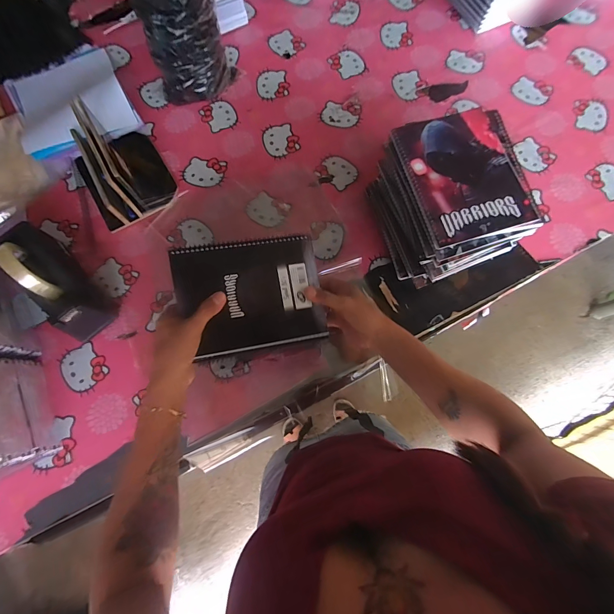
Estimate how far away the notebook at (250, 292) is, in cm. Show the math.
Edge pixels: (177, 307), (318, 283)
Real span ≈ 20.2 cm
Span in the image = √((318 - 177)² + (307 - 283)²) = 143 px
Focal length ≈ 330 px
Distance = focal length · real span / span in the image = 330 · 20.2 / 143 = 46.6 cm
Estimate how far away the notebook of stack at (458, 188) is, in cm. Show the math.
Edge pixels: (442, 117), (491, 236)
Real span ≈ 18.5 cm
Span in the image = √((491 - 442)² + (236 - 117)²) = 129 px
Distance = focal length · real span / span in the image = 330 · 18.5 / 129 = 47.3 cm
